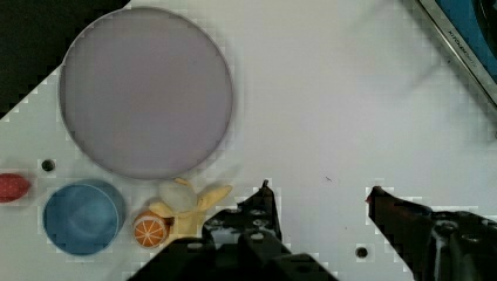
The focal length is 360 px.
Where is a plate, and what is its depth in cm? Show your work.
Location: (145, 90)
Opposite edges: (59, 93), (232, 93)
Span in pixels = 232 - 59 = 173 px
Physical span ≈ 24.3 cm
Depth = focal length × physical span / span in pixels = 360 × 24.3 / 173 = 50.6 cm
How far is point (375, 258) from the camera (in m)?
0.52
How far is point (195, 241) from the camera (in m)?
0.11
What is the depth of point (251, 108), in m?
0.54
